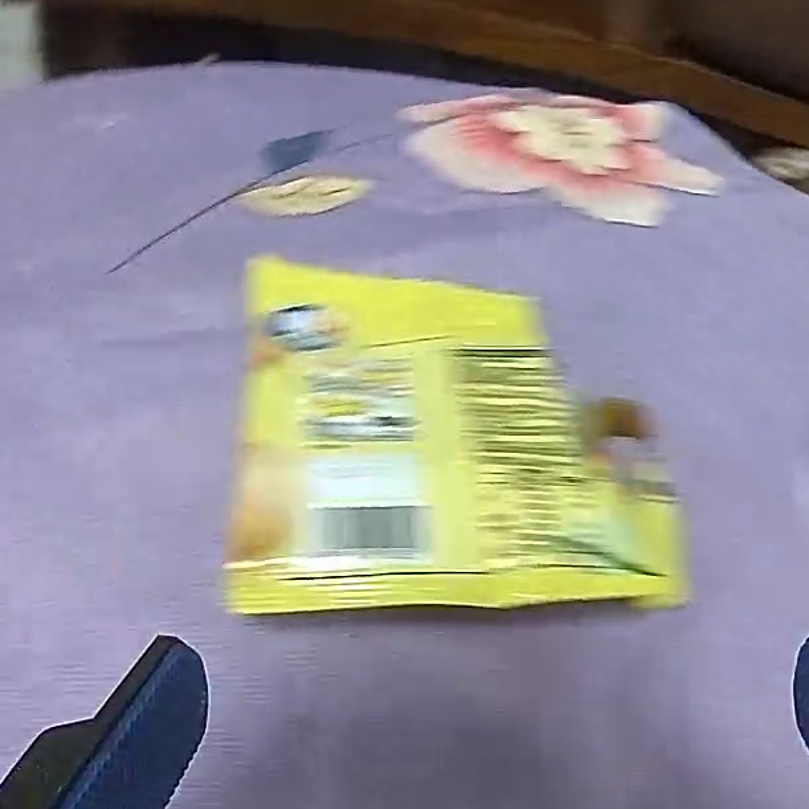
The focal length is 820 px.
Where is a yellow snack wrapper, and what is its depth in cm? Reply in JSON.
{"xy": [420, 457], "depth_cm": 20.7}
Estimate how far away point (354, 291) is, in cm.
26.1
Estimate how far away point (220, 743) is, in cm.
16.7
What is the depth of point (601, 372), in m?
0.272
